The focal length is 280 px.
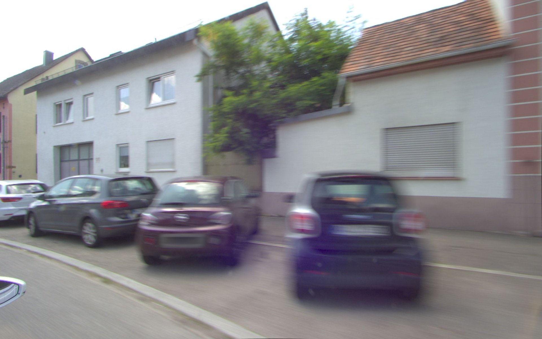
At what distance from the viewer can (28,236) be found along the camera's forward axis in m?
7.15

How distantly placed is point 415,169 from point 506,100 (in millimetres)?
2449

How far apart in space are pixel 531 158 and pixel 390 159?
2.97 meters

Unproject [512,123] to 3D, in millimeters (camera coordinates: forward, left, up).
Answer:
(6537, -5686, 1173)

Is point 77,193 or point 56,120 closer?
point 77,193

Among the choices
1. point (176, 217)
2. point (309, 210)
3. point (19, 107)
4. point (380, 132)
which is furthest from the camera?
point (19, 107)

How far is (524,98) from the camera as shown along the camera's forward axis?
6.43 meters

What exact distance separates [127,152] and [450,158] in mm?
13963

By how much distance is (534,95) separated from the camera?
6.32 meters

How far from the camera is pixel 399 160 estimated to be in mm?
7773

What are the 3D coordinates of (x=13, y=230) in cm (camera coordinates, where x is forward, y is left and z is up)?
(796, 739, -155)

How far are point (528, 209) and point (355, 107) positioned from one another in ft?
15.5

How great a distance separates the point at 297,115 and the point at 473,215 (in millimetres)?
5562

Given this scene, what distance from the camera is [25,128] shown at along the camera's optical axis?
2198 centimetres

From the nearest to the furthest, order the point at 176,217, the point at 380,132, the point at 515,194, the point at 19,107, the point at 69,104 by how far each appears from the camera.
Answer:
the point at 176,217, the point at 515,194, the point at 380,132, the point at 69,104, the point at 19,107

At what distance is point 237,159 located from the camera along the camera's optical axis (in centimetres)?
1083

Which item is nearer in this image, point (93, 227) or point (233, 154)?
point (93, 227)

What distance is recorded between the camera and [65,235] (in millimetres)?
7179

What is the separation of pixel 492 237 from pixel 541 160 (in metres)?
2.01

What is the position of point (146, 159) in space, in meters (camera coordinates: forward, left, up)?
(13.27, 5.99, 0.68)

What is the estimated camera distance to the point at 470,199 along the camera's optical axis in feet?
22.6

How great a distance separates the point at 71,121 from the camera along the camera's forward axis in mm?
16463

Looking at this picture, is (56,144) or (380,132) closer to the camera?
(380,132)
